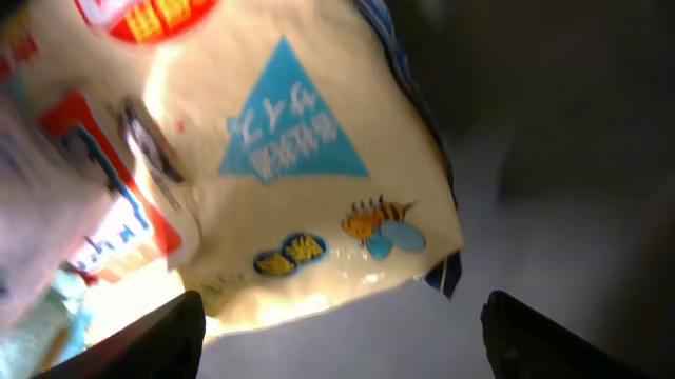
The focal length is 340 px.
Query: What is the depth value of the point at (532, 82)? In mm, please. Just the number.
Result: 109
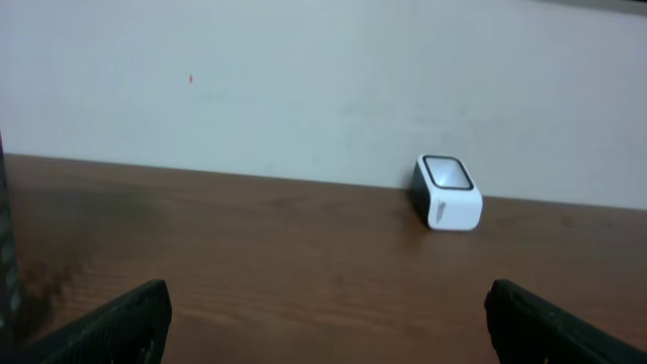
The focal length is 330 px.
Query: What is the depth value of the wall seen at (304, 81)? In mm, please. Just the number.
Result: 554
